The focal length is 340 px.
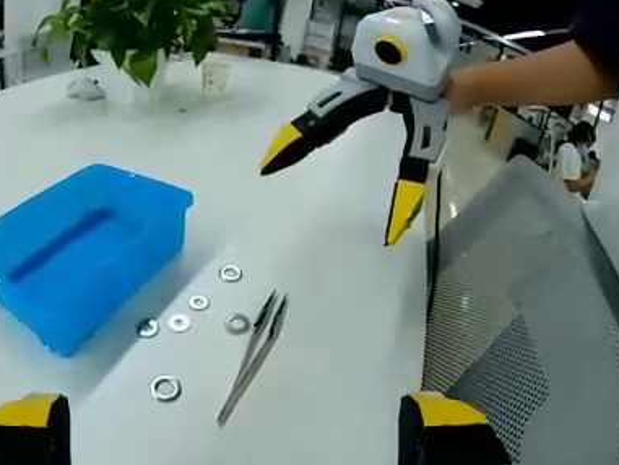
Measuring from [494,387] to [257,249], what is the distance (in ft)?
0.806

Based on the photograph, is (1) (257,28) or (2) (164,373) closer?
(2) (164,373)

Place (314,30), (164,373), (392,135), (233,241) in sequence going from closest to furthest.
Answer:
1. (164,373)
2. (233,241)
3. (392,135)
4. (314,30)

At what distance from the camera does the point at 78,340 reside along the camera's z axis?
0.176 metres

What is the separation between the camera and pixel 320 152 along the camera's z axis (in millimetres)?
587

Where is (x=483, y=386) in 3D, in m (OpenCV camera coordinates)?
(0.147, 0.118, 0.232)

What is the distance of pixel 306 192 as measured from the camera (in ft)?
1.457

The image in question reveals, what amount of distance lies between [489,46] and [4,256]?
6920 millimetres

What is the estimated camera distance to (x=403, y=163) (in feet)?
0.825

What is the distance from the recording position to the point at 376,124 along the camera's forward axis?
871mm

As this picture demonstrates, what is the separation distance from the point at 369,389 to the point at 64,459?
201mm

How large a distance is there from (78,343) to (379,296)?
251mm

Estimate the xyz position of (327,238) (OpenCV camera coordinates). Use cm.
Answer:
(1.9, 0.6, 36.7)

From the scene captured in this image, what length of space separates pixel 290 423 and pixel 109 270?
0.150m

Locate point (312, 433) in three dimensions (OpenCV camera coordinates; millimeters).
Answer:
(8, 122, 186)

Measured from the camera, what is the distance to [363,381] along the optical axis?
22.8 cm

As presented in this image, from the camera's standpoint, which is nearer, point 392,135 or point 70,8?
point 70,8

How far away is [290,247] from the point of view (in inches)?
13.23

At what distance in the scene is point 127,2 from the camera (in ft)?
1.458

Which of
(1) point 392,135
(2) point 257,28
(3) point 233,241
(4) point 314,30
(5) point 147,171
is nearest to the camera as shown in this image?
(3) point 233,241

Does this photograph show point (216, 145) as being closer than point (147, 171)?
No

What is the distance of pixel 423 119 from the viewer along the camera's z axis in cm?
25.7

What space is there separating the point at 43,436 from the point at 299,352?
0.192m
